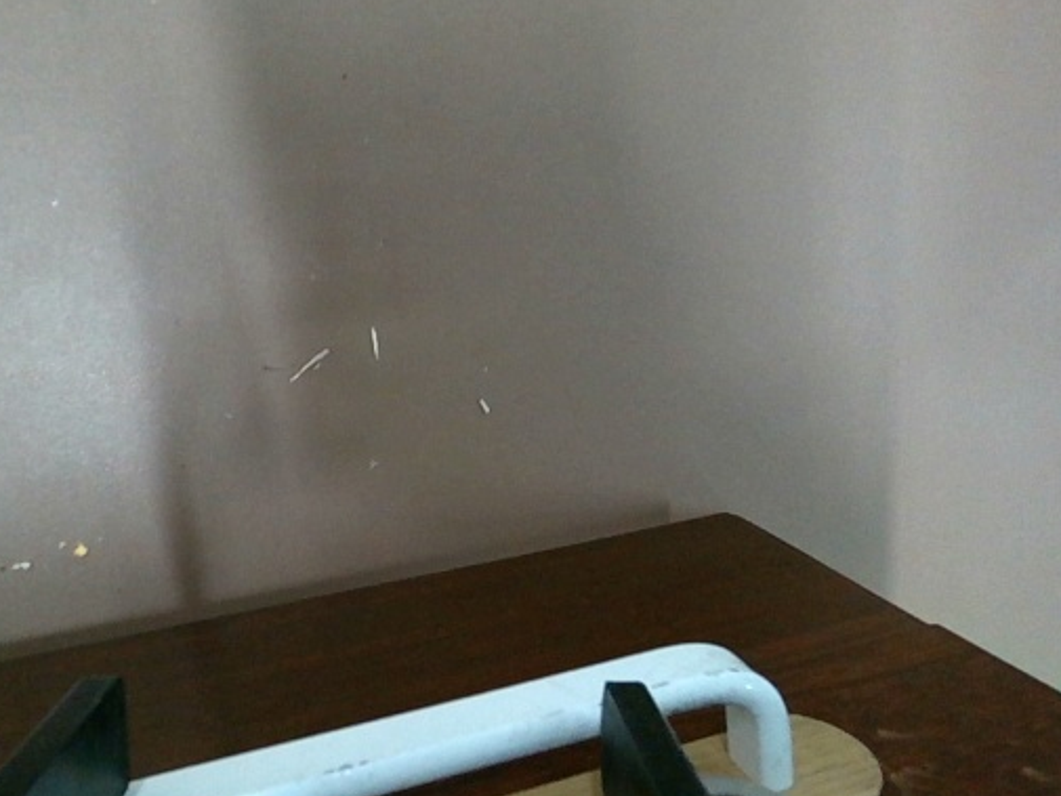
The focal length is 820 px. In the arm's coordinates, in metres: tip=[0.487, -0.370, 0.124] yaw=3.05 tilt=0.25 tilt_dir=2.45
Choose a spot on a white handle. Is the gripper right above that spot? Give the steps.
White handle: pixel (429, 750)
Where the gripper would land: (363, 703)
Gap right in the image ≈ 0.011 m
Gap up in the image ≈ -0.003 m
Image right, in the arm's axes = (cos(yaw), sin(yaw)) = (cos(3.05), sin(3.05)) = (-0.996, 0.091)
Image up, in the arm's axes = (-sin(yaw), cos(yaw)) = (-0.091, -0.996)
Move = gap right · image right + gap up · image up = 0.011 · (-0.996, 0.091) + (-0.003) · (-0.091, -0.996) = (-0.011, 0.004) m
Goal = tip + move = (0.487, -0.370) + (-0.011, 0.004) = (0.476, -0.366) m
Length of the move = √((-0.011)² + 0.004²) = 0.012 m
Lined up (within 0.02 m)? 0.012 < 0.02, so yes
